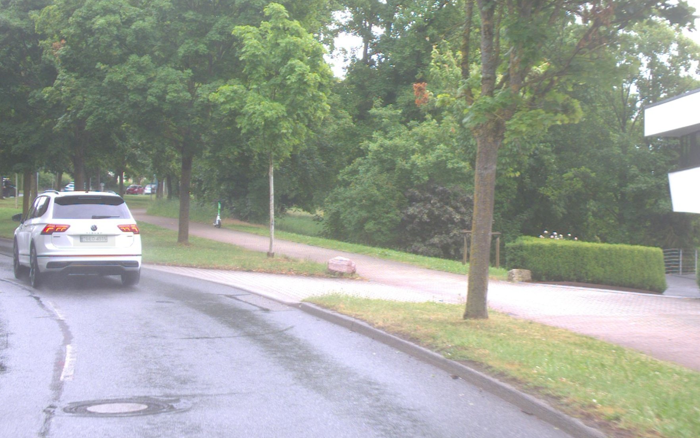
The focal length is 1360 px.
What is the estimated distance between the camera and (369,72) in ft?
201

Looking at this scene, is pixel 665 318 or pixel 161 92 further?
pixel 161 92

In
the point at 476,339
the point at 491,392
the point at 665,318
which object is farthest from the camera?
the point at 665,318

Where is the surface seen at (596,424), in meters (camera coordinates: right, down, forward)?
(1.58, 1.31, 8.76)

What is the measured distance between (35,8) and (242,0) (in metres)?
11.7

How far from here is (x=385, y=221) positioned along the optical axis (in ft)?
173

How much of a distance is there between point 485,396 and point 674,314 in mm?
11491

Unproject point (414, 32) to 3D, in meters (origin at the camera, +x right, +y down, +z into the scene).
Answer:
(2.93, -8.41, 62.00)

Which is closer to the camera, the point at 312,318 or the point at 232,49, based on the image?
the point at 312,318

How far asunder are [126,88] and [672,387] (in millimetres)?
27936

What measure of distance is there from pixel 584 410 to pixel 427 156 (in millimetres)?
43606

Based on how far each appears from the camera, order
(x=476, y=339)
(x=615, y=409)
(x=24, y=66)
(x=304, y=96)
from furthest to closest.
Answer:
1. (x=24, y=66)
2. (x=304, y=96)
3. (x=476, y=339)
4. (x=615, y=409)

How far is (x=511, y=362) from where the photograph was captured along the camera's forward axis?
11.6 m

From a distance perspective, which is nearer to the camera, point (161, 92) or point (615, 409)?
point (615, 409)

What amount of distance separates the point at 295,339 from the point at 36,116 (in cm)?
3286

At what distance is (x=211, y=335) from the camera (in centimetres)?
1523

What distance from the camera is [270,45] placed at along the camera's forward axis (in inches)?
1226

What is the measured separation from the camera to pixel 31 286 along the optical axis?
22.1m

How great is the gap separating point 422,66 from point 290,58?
95.8ft

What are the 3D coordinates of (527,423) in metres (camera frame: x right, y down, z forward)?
(1.24, 1.42, 9.52)

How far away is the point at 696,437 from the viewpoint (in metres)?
7.77

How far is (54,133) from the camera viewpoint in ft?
146

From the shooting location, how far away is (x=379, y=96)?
62404 mm
